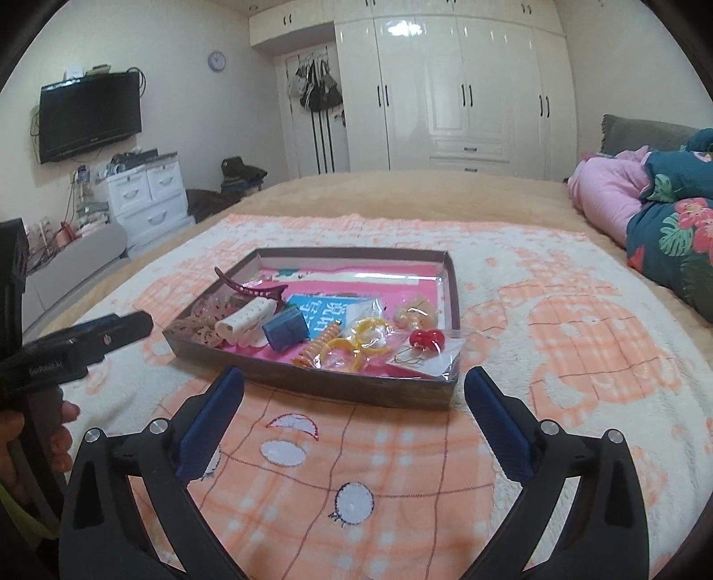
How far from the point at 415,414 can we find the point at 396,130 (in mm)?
2637

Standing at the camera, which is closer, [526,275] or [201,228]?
[526,275]

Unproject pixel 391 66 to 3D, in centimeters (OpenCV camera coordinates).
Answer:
(35.1, -211.3, 189.4)

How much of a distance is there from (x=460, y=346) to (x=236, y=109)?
2.954 m

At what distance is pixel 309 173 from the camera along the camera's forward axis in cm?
320.6

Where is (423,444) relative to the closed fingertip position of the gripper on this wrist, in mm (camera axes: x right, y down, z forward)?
(48, 71, 40)

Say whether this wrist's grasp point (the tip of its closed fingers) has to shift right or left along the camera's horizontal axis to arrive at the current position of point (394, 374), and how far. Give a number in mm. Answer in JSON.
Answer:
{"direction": "right", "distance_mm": 33}

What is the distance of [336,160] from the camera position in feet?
9.848

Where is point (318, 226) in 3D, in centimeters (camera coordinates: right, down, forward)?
(-8.0, -15.1, 60.6)

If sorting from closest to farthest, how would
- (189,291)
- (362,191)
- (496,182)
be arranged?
(189,291) < (362,191) < (496,182)

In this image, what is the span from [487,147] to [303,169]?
86.96 inches

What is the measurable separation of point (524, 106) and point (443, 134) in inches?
35.67

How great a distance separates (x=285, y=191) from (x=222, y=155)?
1514 mm

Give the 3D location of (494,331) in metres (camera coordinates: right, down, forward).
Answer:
(0.147, 0.040, 0.258)

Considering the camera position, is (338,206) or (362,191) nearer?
(338,206)

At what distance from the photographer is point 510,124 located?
1883 mm

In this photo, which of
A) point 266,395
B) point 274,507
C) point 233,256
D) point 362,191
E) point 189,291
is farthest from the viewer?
point 362,191

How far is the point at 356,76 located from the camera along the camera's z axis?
2.026 m

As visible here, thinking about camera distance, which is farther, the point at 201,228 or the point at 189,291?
the point at 201,228

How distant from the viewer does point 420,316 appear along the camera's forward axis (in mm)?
259

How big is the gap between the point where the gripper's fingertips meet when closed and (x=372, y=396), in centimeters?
8.6

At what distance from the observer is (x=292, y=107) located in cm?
277.0

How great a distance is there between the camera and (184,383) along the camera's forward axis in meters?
0.230

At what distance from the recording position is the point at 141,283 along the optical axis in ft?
1.445

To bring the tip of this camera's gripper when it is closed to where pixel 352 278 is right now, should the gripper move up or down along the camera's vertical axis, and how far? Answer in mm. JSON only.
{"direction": "up", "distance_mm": 57}

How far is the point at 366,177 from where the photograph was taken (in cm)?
135.1

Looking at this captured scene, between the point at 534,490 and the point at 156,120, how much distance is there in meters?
2.335
